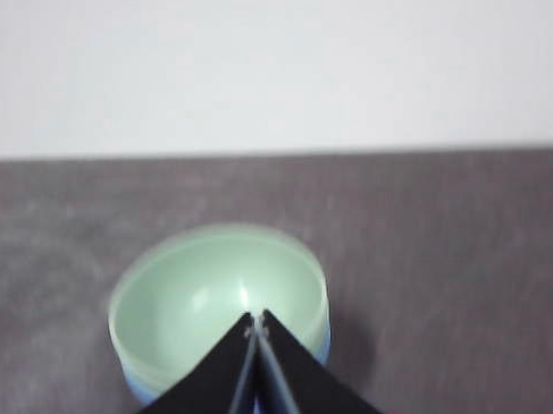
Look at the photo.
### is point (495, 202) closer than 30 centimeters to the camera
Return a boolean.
false

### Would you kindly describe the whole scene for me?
A pale green bowl sits on top of something blue, on a dark greyish-brown surface. A dark gripper reaches in from the bottom edge, partly in front of the bowl. The background beyond the surface is plain white, and the picture is rather blurry.

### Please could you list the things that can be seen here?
A green bowl, a blue item beneath it, a dark gripper, a dark surface and a white background.

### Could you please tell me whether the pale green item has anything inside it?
It looks empty.

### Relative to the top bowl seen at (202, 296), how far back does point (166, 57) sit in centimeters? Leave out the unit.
36.9

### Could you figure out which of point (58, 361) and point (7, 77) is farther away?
point (7, 77)

